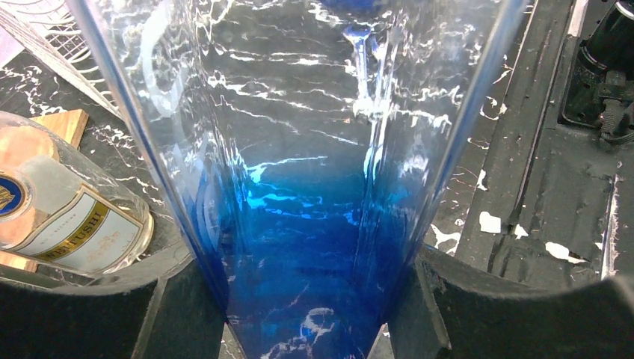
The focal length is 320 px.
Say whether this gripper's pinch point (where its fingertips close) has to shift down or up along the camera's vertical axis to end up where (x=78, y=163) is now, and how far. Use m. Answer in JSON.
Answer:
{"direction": "up", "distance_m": 0.032}

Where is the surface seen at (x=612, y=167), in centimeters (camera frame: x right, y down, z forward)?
(26.7, -1.4, 28.3)

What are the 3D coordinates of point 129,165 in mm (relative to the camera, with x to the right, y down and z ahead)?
(-209, -20, 370)

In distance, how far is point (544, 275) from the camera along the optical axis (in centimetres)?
25.3

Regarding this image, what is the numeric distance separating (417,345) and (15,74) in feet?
2.185

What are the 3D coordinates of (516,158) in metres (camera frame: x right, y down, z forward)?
(0.198, -0.023, 0.308)

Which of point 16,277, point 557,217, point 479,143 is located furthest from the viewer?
point 479,143

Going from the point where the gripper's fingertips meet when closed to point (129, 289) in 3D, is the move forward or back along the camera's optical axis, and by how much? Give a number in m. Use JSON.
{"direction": "back", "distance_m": 0.085}

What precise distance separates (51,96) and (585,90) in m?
0.662

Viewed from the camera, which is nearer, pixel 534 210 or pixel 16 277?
pixel 16 277

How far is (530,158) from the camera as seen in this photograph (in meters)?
0.304

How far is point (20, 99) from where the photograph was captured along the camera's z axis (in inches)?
18.13

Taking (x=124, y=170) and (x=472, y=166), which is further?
(x=124, y=170)

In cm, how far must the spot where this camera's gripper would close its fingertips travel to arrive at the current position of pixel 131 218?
21.2

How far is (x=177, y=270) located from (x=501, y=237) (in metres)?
0.279

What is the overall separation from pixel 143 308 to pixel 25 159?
20.4cm

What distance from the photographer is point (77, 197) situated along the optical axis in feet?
0.763

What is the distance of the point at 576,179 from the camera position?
28.5 centimetres

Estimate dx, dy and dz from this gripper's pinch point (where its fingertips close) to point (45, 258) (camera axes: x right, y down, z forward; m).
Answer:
(-0.197, 0.039, 0.090)

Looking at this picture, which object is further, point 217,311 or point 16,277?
point 16,277

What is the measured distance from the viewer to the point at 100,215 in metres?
0.254

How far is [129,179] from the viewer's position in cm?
36.0

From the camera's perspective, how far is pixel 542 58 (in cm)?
35.8

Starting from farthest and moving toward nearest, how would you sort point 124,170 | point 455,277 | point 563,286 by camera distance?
point 124,170 > point 563,286 > point 455,277

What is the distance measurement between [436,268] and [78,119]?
466mm

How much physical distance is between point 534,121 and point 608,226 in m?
0.117

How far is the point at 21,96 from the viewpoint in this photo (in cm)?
46.5
